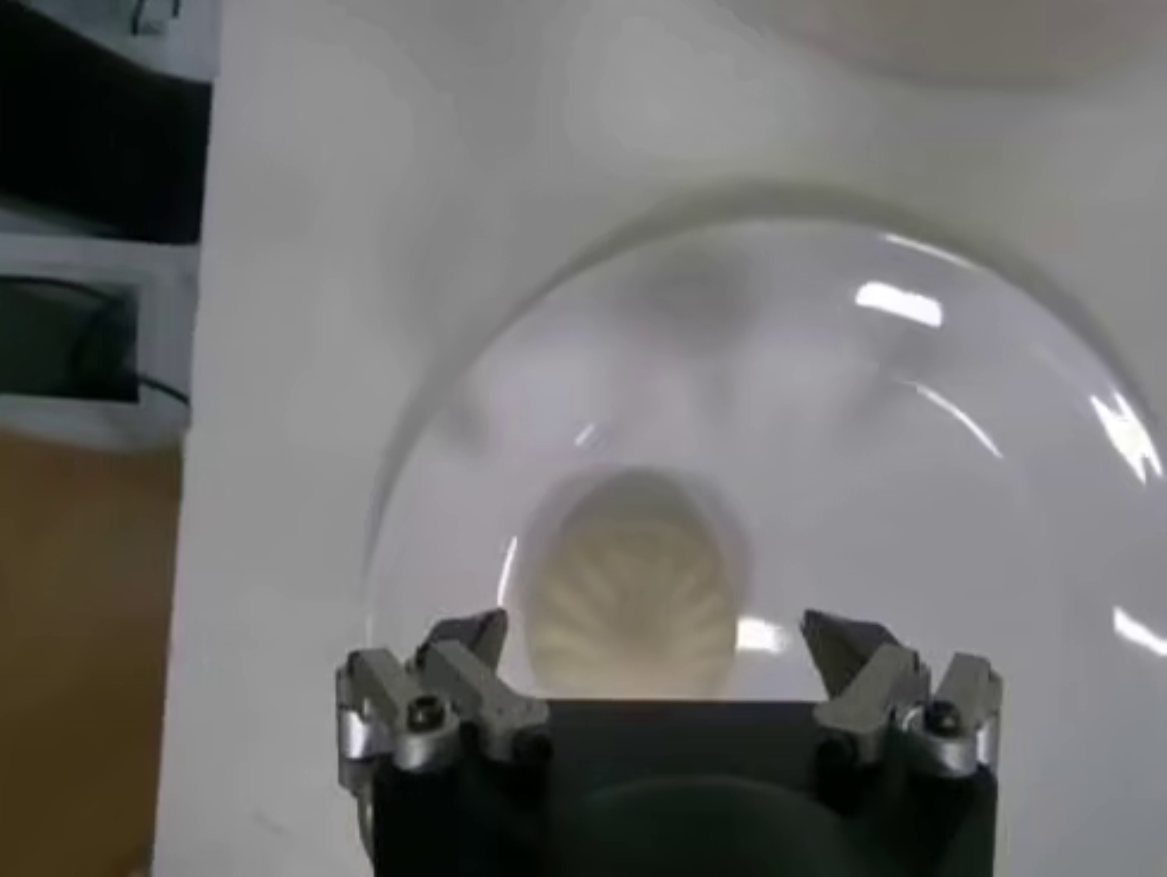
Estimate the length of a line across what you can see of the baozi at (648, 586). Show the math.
Real span: about 7.8 cm
Edge pixels: (527, 586), (739, 586)
Span in the image = 739 - 527 = 212 px
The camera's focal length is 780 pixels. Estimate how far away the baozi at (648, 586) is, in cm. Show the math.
Distance = focal length * real span / span in the image = 780 * 7.8 / 212 = 28.7 cm
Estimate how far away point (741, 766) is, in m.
0.146
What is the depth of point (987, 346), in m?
0.283
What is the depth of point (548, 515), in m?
0.286
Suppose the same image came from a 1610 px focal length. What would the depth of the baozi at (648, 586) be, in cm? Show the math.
Distance = focal length * real span / span in the image = 1610 * 7.8 / 212 = 59.2 cm
